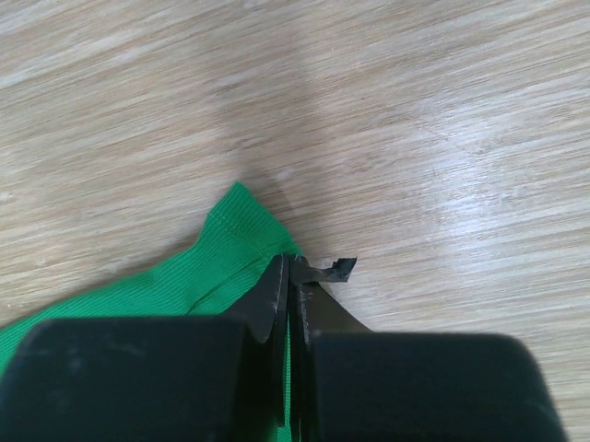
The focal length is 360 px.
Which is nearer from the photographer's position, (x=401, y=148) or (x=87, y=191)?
(x=401, y=148)

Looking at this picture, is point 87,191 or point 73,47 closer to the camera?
point 73,47

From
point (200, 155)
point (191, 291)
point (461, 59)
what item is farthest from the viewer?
point (191, 291)

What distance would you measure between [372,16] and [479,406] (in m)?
0.124

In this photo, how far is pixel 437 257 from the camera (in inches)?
5.88

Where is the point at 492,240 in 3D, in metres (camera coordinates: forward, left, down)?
(0.144, -0.079, 0.008)

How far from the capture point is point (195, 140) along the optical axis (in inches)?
5.71

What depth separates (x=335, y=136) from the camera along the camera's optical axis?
138 mm

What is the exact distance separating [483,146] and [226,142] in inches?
3.85

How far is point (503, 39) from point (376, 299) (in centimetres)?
10.9

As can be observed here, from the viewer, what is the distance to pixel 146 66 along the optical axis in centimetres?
13.8

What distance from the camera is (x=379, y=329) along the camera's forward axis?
16.7cm

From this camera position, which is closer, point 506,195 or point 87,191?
point 506,195

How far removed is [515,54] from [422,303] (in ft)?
0.332

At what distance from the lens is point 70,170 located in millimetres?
157

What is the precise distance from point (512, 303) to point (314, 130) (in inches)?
4.36

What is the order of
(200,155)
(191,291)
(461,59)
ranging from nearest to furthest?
(461,59) → (200,155) → (191,291)

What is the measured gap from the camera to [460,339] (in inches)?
1.60

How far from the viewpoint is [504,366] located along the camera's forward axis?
38mm

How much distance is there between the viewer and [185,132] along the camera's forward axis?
0.144 meters

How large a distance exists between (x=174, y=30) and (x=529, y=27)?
123 millimetres

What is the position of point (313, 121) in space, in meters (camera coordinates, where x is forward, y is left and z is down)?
(0.137, -0.007, -0.038)

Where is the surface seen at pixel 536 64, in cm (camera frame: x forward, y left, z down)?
(12.1, -8.1, -5.3)
